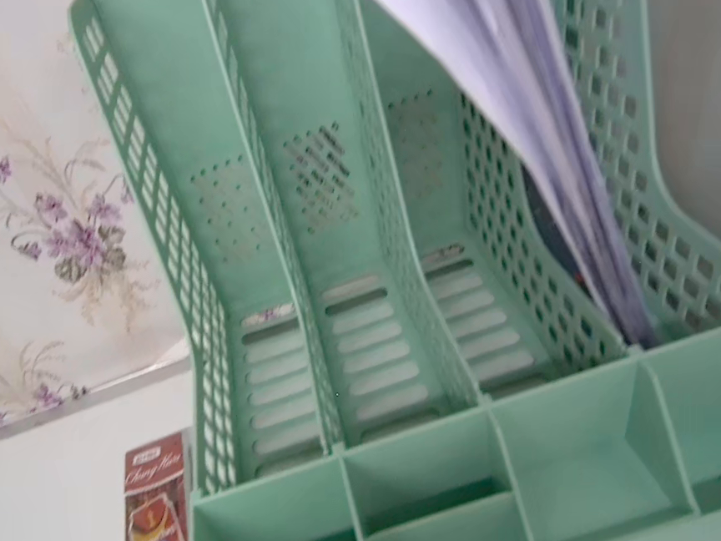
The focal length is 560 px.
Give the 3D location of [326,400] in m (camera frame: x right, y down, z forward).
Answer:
(-0.023, 0.082, 0.367)

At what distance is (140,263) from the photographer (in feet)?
1.60

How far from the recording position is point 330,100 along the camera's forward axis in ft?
1.54

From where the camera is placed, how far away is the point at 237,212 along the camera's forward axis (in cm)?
48.7

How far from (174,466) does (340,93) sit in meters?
0.30

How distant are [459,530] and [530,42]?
0.728ft

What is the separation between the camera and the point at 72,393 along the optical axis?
52.4cm

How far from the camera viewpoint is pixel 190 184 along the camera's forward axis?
464 millimetres

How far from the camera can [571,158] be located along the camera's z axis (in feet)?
0.98

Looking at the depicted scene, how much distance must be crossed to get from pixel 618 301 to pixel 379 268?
240 millimetres

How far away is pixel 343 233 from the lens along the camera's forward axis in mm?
525

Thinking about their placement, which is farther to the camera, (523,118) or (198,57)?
(198,57)

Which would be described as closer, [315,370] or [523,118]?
[523,118]

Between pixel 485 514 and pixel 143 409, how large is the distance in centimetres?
30.7

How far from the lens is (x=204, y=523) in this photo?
28.4 centimetres

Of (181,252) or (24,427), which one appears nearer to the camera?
(181,252)

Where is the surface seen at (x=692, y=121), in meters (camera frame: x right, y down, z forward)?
(0.232, -0.095, 0.441)
